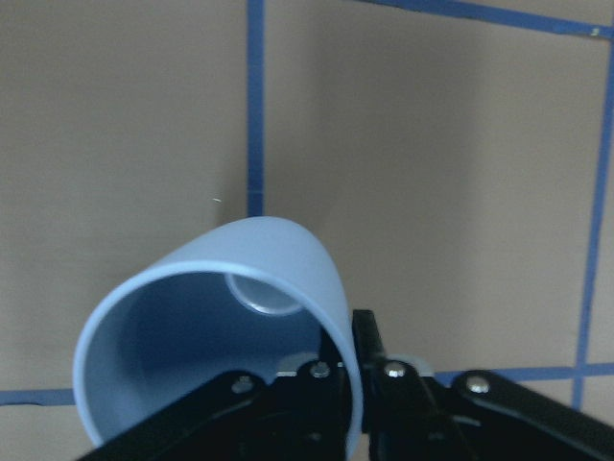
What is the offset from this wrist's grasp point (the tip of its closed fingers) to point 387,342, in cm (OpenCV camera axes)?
(3.6, 3.6, 13.6)

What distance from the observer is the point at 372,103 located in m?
0.270

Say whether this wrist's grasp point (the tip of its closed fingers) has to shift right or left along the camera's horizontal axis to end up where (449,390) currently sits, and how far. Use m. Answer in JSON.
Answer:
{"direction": "right", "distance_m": 0.022}

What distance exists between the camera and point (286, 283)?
0.130 m

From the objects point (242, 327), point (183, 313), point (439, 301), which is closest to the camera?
point (183, 313)

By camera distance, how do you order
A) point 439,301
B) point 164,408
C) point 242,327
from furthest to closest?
point 439,301 > point 242,327 > point 164,408

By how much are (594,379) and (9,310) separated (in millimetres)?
395

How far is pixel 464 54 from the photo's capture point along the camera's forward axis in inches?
10.99

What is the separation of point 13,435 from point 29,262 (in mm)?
101

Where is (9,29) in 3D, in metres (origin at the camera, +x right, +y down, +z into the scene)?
(-0.152, -0.099, 0.222)

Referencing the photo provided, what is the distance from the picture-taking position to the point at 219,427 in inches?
3.87

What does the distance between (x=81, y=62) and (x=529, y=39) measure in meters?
0.267

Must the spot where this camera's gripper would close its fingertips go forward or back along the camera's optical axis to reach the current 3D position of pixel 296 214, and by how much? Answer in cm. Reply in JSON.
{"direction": "forward", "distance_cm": 11.0}

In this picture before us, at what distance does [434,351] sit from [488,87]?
0.580 feet

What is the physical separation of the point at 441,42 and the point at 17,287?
28.1 centimetres

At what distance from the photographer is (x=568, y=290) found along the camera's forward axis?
0.322m

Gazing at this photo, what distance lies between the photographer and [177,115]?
9.69 inches

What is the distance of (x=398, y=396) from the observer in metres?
0.103

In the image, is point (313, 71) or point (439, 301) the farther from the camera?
point (439, 301)

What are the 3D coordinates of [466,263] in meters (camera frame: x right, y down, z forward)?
(0.102, 0.023, 0.300)

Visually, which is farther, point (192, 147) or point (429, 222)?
point (429, 222)

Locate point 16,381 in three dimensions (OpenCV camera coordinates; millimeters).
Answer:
(-165, 85, 248)

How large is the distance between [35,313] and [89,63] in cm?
13.7

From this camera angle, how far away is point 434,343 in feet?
0.995

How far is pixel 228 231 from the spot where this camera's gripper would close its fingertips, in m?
0.067

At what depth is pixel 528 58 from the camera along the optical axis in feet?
0.950

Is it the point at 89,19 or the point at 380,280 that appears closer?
the point at 89,19
